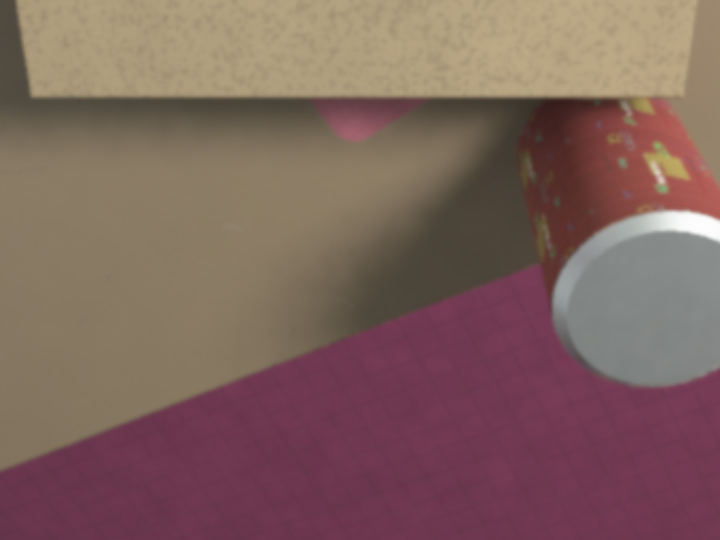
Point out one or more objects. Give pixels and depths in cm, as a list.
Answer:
- can (636, 242): 33.3 cm

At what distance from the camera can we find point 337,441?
151.7cm

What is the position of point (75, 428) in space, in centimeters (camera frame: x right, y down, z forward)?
(-14.3, 8.0, 53.7)

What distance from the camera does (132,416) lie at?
20.93 inches

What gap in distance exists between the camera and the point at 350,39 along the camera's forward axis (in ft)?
1.22

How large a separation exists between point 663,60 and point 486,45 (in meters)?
0.06

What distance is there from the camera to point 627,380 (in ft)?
1.18

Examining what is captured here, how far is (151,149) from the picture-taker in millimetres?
455

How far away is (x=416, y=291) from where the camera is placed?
1.602ft

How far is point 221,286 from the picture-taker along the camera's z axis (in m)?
0.49

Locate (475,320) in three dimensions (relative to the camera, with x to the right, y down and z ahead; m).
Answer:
(0.148, 0.065, 1.405)

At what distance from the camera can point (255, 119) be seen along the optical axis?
44.7 centimetres
